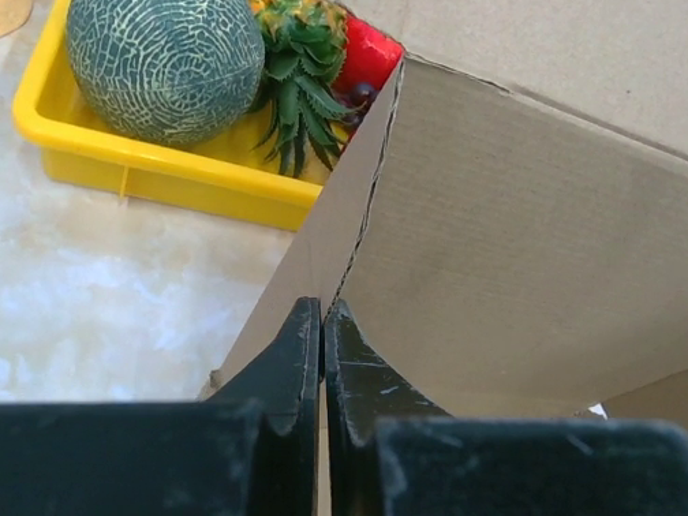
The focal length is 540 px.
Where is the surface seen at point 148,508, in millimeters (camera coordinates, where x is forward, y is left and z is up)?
(30, 11, -14)

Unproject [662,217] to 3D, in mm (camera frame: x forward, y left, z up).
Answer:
(181, -106, 14)

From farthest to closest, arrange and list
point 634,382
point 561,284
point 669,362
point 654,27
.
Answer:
point 634,382, point 669,362, point 561,284, point 654,27

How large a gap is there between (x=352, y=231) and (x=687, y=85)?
0.347 feet

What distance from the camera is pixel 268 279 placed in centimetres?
36.2

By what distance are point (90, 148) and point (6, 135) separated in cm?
9.2

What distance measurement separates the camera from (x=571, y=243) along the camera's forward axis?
0.188m

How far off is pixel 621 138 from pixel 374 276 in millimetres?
86

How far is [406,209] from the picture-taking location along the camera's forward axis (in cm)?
16.5

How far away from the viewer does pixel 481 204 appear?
16.8 centimetres

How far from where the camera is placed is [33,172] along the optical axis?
1.062ft

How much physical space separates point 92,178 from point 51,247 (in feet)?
0.160

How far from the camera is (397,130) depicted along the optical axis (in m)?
0.142

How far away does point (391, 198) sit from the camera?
0.160 meters

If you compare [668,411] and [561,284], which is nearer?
[561,284]

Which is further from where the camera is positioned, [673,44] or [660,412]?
[660,412]

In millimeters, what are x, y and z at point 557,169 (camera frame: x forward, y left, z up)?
(159, -63, 26)

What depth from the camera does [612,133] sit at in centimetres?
15.0

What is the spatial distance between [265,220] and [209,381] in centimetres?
12.2

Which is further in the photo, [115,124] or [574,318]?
[115,124]

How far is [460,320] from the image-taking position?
0.221 meters

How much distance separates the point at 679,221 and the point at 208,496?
19.7 cm

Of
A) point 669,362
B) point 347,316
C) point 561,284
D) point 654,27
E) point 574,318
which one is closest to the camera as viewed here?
point 347,316
